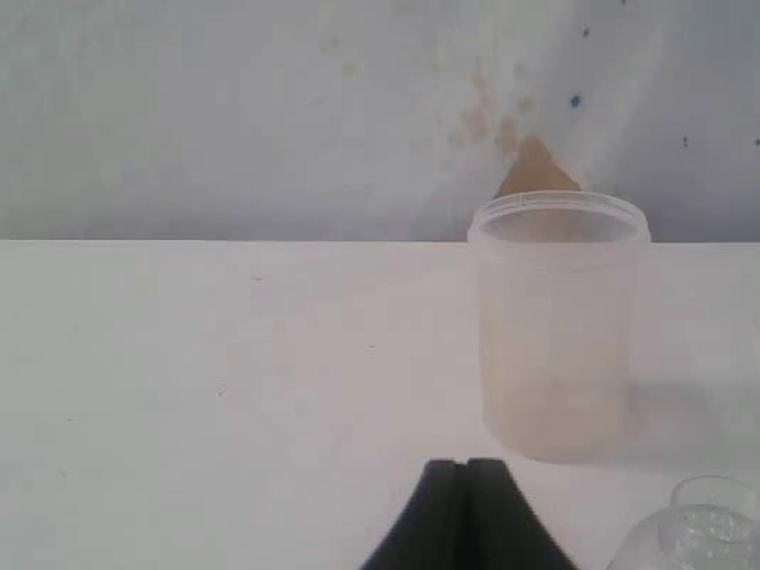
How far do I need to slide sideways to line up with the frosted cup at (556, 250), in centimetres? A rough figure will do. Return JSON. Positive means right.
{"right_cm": 5}

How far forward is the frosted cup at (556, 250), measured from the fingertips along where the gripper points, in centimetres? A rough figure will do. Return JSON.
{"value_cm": 24}

